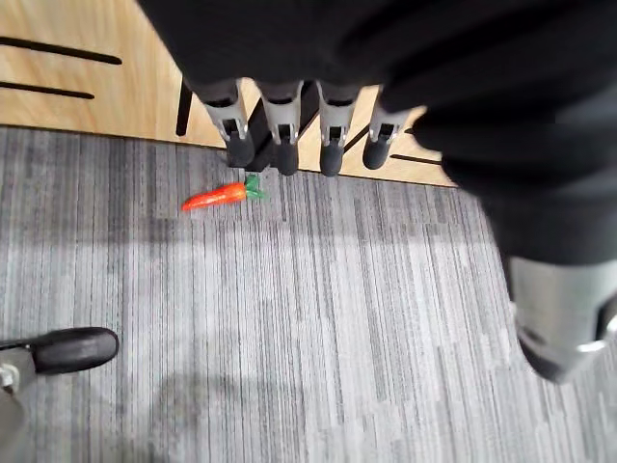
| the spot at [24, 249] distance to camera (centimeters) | 49.5 |
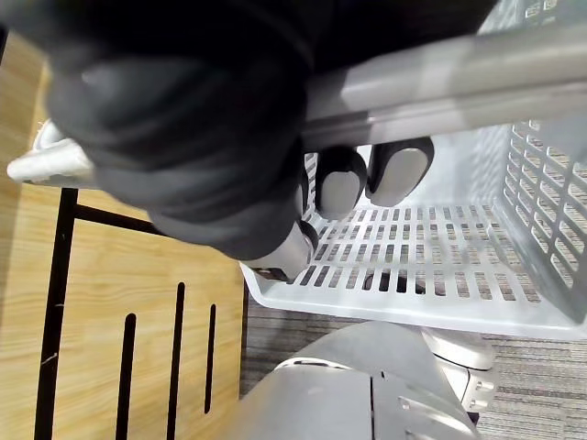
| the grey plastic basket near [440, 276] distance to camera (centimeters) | 24.6 |
